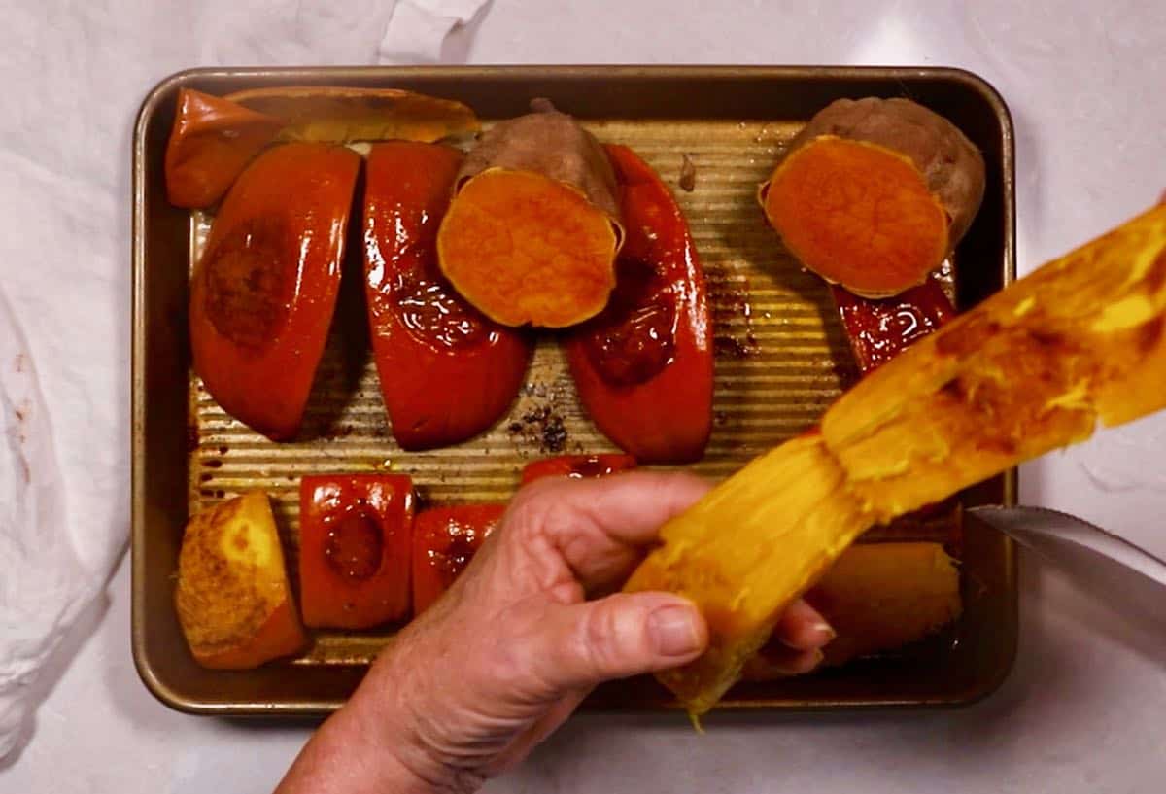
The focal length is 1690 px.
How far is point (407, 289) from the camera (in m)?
0.612
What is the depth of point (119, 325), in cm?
64.6
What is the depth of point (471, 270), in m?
0.603
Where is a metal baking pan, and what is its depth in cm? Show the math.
Pixel: (544, 416)
Endpoints: (139, 444), (1013, 269)
Apparent size = √((1013 - 139)² + (444 - 269)²) = 891 px
Physical size ≈ 33.5 cm
Depth = focal length × physical size / apparent size = 1690 × 33.5 / 891 = 63.5 cm
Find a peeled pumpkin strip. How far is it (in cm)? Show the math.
Pixel: (290, 119)
Endpoints: (165, 150), (464, 105)
Apparent size = √((464 - 165)² + (150 - 105)²) = 302 px
Physical size ≈ 11.1 cm
Depth = focal length × physical size / apparent size = 1690 × 11.1 / 302 = 62.1 cm
